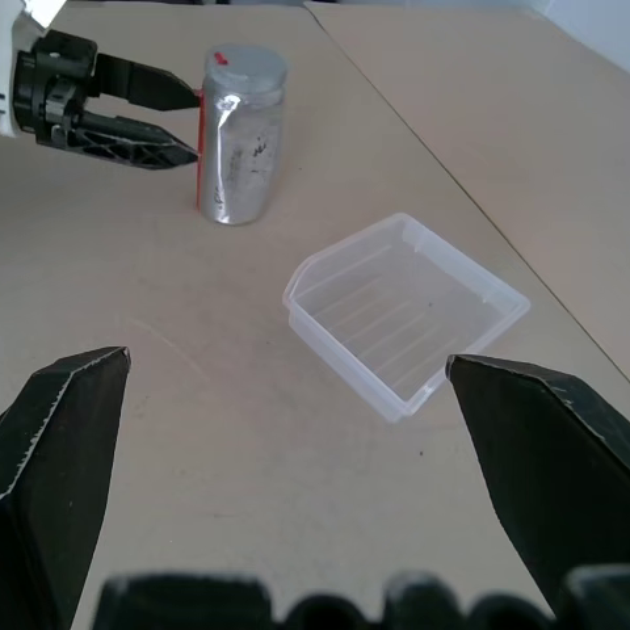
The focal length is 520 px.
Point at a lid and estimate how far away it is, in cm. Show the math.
Pixel: (246, 68)
Endpoints: (206, 67), (286, 71)
Span in pixels = sqrt((286 - 206)**2 + (71 - 67)**2) = 80 px
Physical span ~ 4.9 cm
Distance from the camera = focal length * physical span / span in pixels = 520 * 4.9 / 80 = 31.9 cm
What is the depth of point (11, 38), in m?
0.281
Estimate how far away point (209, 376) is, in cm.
29.5
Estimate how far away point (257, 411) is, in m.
0.284
